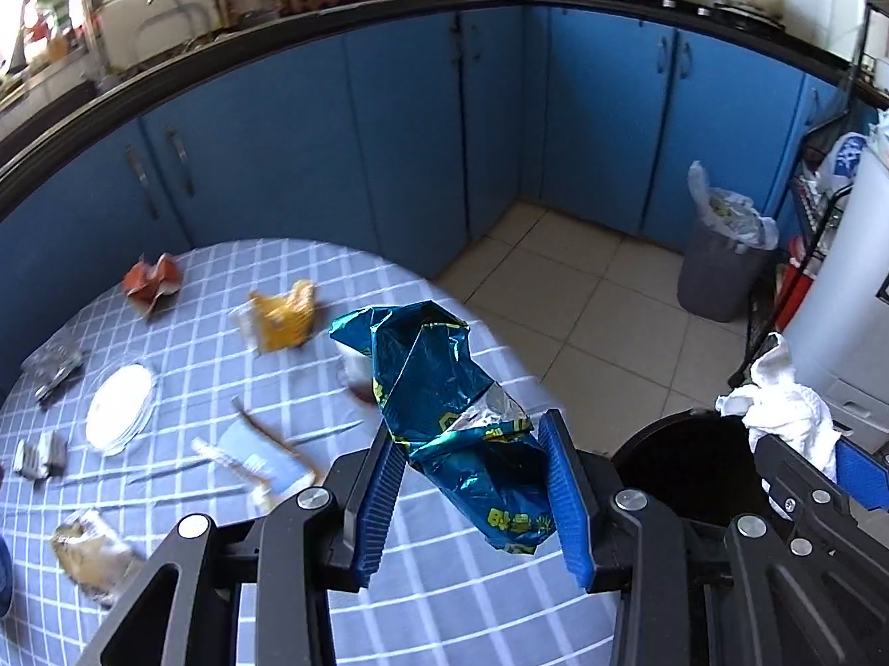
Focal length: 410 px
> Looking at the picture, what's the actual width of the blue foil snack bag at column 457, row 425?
approximately 3.0 cm
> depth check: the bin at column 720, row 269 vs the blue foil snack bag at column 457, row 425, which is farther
the bin
